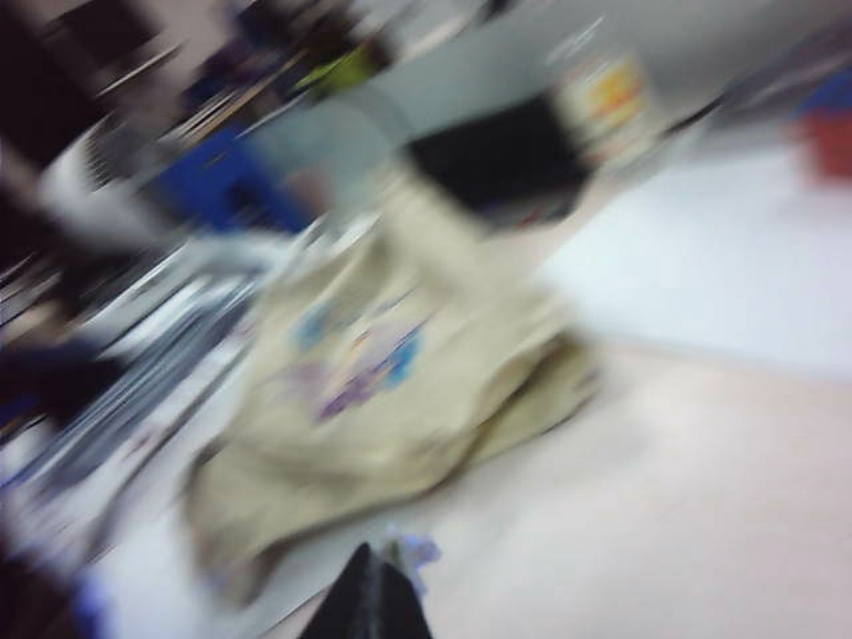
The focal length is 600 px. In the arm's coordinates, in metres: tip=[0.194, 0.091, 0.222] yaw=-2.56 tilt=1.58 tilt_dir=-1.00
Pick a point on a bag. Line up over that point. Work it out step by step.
Bag: pixel (401, 361)
Going straight down, the gripper lands: below the image
Error right in the image ≈ -0.115 m
Error up in the image ≈ 0.321 m
Image right, in the arm's axes = (cos(yaw), sin(yaw)) = (cos(-2.56), sin(-2.56)) = (-0.836, -0.549)
Image up, in the arm's axes = (-sin(yaw), cos(yaw)) = (0.549, -0.836)
Move = error right × image right + error up × image up = -0.115 × (-0.836, -0.549) + 0.321 × (0.549, -0.836) = (0.272, -0.205) m
Goal = tip + move = (0.194, 0.091) + (0.272, -0.205) = (0.466, -0.114) m
Distance to move = √(0.272² + (-0.205)²) = 0.341 m
Lined up already (within 0.02 m)? 0.341 ≥ 0.02, so no
